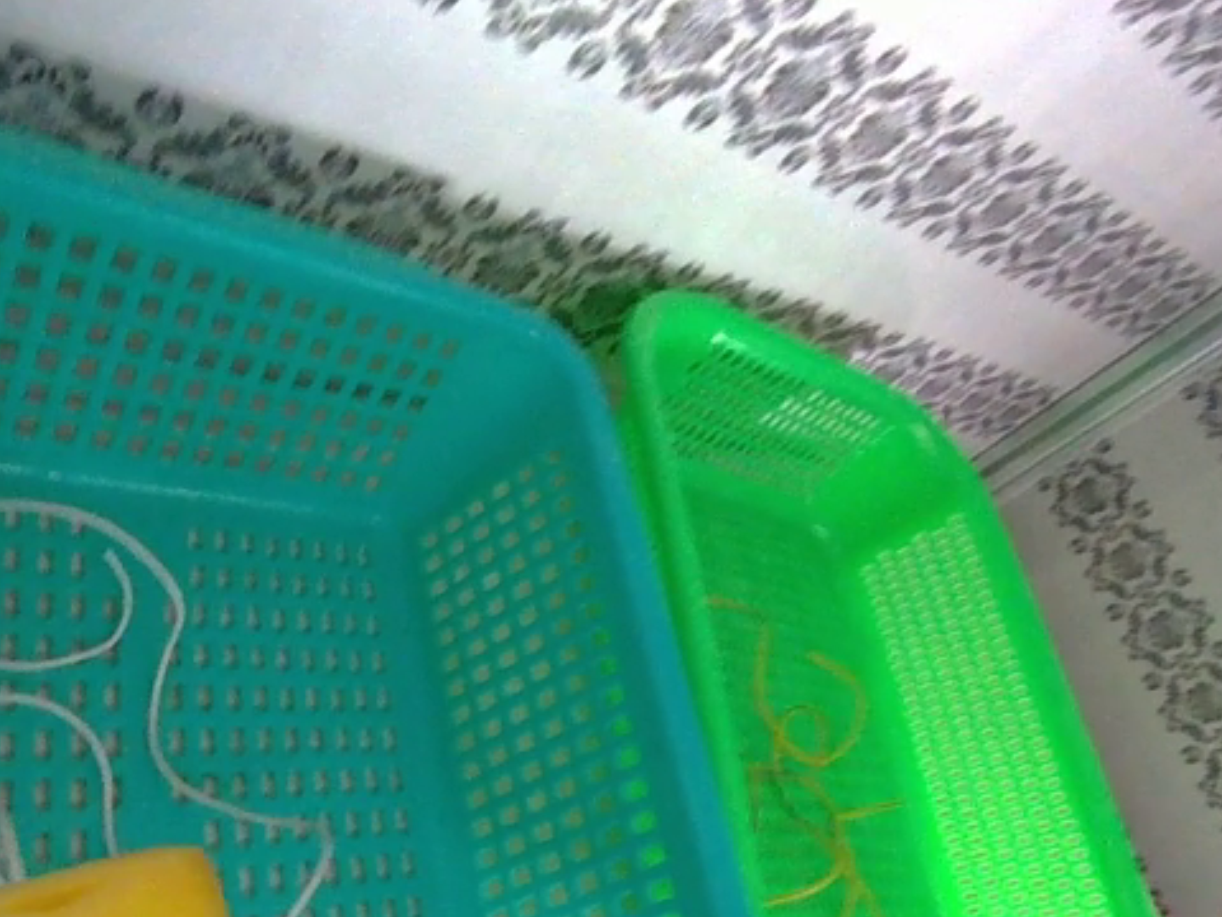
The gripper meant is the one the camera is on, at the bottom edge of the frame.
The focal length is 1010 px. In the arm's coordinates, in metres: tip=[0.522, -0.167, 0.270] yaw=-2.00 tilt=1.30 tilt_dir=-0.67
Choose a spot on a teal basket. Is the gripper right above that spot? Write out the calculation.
Teal basket: pixel (505, 686)
Where the gripper would land: below the image
Gap right in the image ≈ 0.075 m
Gap up in the image ≈ 0.167 m
Image right, in the arm's axes = (cos(yaw), sin(yaw)) = (cos(-2.00), sin(-2.00)) = (-0.416, -0.909)
Image up, in the arm's axes = (-sin(yaw), cos(yaw)) = (0.909, -0.416)
Move = gap right * image right + gap up * image up = 0.075 * (-0.416, -0.909) + 0.167 * (0.909, -0.416) = (0.121, -0.138) m
Goal = tip + move = (0.522, -0.167) + (0.121, -0.138) = (0.643, -0.305) m
Length of the move = sqrt(0.121^2 + (-0.138)^2) = 0.184 m
Lined up (within 0.02 m)? 0.184 >= 0.02, so no
